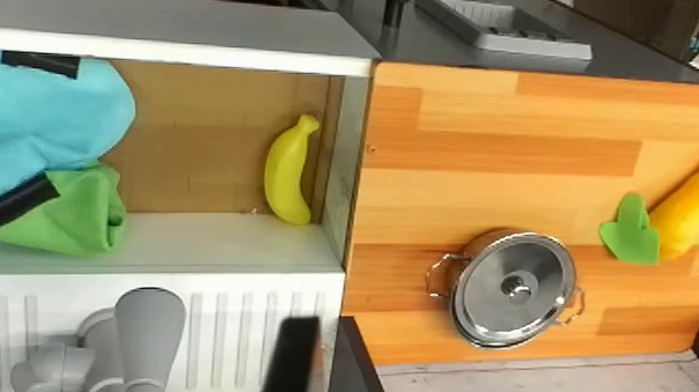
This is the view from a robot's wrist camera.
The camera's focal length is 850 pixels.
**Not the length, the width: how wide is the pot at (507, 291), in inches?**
Something like 4 in.

